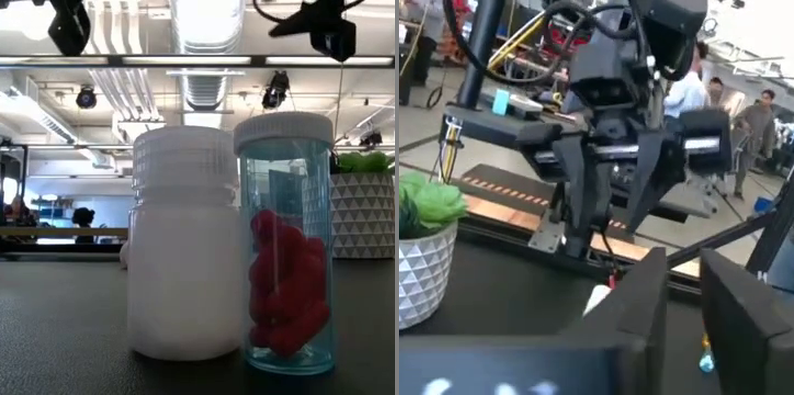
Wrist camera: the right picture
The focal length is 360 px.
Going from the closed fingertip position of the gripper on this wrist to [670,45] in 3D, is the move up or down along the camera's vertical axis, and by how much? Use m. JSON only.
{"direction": "up", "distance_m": 0.151}

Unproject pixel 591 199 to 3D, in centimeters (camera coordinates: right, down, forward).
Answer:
(-0.3, 0.1, 30.1)

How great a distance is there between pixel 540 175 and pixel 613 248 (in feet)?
1.462

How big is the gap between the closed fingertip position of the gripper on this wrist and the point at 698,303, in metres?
0.640

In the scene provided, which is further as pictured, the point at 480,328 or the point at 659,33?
the point at 480,328

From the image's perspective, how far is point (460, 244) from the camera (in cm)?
66.2

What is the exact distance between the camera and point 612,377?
3.6 centimetres

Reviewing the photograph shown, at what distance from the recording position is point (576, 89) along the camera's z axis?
0.286m

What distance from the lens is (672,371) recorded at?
50.3 cm

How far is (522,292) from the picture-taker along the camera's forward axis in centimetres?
58.3

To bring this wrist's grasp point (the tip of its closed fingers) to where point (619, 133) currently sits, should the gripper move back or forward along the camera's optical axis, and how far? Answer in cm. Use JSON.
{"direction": "forward", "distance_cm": 19.7}

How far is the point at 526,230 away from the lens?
0.736 m

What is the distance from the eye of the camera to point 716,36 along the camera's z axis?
394.0 cm

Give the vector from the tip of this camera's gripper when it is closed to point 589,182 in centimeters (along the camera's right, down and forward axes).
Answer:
(-3.2, -3.3, 19.7)

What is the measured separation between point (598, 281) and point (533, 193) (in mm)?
2363

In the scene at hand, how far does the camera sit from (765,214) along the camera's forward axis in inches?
24.82

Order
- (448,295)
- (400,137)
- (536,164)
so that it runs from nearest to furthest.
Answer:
(536,164) → (448,295) → (400,137)

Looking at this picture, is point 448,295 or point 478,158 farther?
point 478,158

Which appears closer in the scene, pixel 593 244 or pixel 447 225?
pixel 447 225

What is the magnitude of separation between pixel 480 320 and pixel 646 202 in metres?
0.343

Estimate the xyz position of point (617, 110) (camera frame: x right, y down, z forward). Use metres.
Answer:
(0.019, -0.074, 0.301)

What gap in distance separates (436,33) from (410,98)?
29.66 inches

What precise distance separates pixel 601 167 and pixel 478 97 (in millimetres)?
740

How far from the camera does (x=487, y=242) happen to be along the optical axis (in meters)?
0.682

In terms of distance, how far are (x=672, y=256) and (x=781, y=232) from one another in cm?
21.6

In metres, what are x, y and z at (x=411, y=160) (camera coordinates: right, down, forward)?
(-1.380, -0.278, 2.927)

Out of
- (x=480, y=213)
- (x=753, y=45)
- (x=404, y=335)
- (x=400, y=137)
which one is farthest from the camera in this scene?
(x=753, y=45)
